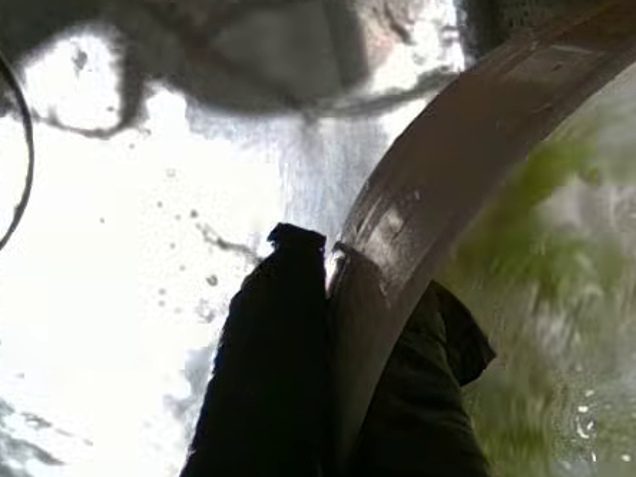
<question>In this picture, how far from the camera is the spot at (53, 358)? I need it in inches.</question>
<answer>14.6</answer>
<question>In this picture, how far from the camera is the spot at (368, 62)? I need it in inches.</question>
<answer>15.0</answer>
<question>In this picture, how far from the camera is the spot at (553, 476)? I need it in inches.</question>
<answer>6.1</answer>
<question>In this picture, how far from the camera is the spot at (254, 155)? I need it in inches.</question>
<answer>14.8</answer>
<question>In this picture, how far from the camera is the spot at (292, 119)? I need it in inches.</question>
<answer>14.9</answer>
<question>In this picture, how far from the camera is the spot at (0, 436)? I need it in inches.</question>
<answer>14.7</answer>
